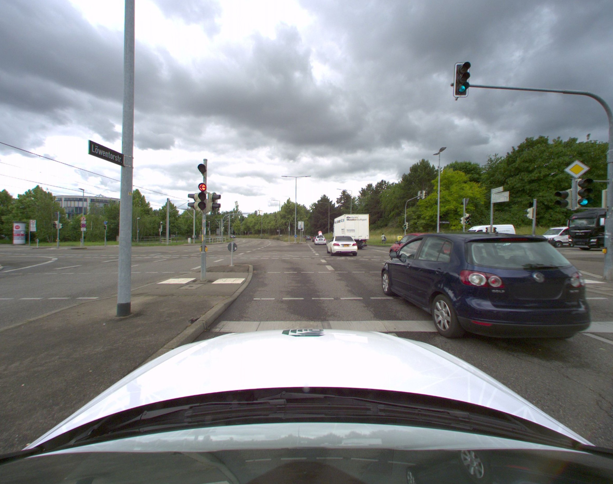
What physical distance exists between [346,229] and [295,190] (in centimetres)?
1912

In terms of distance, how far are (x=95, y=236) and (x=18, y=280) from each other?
45.5 m

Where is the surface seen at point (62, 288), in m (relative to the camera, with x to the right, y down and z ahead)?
(-7.04, 1.34, 7.17)

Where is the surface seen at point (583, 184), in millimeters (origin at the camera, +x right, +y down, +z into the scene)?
(44033, -9015, 41381)

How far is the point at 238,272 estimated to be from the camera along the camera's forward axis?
976 cm

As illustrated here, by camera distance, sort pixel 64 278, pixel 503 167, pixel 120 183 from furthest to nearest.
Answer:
pixel 503 167 → pixel 64 278 → pixel 120 183

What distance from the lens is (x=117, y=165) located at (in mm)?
4108

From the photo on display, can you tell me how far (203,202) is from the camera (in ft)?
25.6

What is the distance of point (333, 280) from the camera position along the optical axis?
839 centimetres

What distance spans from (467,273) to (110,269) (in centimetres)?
1367

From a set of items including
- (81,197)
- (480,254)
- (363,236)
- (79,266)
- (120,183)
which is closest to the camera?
(480,254)

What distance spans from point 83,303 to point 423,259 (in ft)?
22.4

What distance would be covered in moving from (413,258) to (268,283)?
14.4 feet

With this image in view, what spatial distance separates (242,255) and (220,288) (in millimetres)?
11561

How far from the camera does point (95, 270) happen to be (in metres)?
11.2

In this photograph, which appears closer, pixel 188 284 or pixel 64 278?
pixel 188 284

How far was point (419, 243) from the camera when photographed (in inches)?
199

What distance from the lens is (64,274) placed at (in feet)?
32.8

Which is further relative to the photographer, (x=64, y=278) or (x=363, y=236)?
(x=363, y=236)

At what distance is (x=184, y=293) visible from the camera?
644 centimetres

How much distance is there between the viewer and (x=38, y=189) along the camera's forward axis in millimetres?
43426

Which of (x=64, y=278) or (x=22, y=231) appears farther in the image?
(x=22, y=231)

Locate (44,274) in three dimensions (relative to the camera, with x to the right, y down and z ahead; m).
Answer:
(-10.54, 1.30, 9.93)
